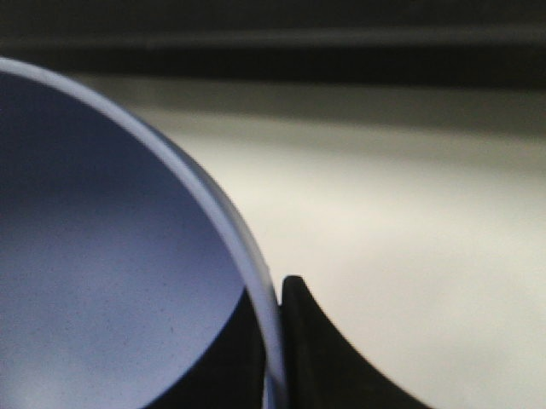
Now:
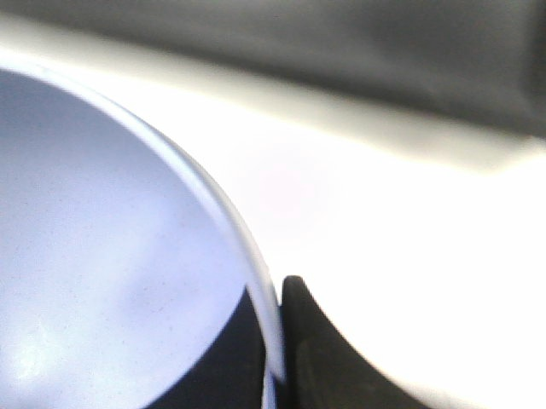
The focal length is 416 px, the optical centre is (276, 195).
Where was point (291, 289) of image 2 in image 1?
on the gripper
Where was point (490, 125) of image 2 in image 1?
out of view
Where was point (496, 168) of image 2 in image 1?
out of view
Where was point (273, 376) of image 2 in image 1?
moved
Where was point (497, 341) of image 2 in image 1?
out of view
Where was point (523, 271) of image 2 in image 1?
out of view
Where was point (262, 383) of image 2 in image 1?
on the gripper
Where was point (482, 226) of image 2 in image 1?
out of view
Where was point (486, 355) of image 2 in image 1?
out of view
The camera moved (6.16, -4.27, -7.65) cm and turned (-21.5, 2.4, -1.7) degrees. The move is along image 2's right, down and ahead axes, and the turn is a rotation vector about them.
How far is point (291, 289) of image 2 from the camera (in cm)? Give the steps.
In image 1: it moves with the camera, so can't triangulate
Estimated depth ~ 10.5 cm
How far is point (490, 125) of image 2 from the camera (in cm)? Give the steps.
In image 1: out of view, so can't triangulate
Estimated depth ~ 28.5 cm
